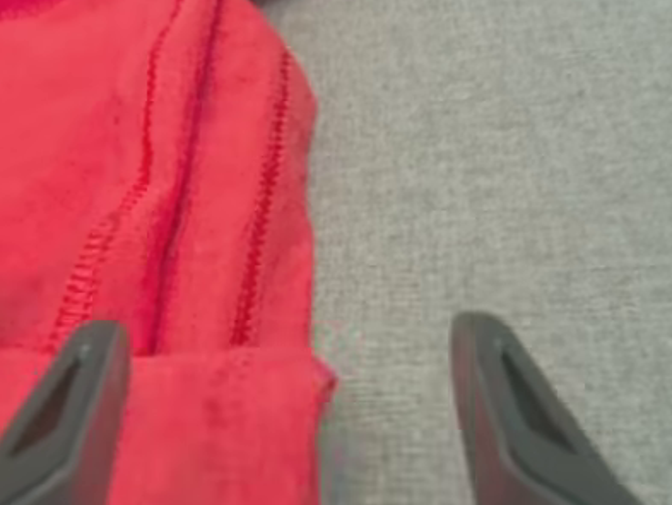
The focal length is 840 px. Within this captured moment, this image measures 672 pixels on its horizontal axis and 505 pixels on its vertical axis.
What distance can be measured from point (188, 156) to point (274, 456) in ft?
0.237

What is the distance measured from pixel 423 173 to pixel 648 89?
52 mm

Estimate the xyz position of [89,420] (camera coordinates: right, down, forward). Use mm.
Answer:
(-26, 18, 87)

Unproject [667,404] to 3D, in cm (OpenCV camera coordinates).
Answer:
(5.2, 2.4, 13.9)

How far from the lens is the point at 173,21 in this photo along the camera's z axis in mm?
186

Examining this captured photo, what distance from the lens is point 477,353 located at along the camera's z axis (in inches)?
3.94

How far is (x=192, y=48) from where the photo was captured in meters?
0.180

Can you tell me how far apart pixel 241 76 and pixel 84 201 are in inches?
1.71

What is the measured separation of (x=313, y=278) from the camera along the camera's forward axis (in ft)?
0.547

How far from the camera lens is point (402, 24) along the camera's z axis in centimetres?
21.7

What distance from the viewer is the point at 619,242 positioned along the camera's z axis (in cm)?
16.2

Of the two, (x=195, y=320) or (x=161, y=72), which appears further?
(x=161, y=72)

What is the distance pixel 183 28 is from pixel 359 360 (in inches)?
3.28

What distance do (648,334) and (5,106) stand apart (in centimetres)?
15.5

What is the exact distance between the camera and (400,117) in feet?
0.634

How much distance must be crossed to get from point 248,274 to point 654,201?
0.078 meters

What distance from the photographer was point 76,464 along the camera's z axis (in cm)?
8.2

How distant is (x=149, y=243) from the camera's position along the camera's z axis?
15.4cm

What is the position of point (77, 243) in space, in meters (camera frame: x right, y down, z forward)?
(-0.050, -0.001, 0.159)
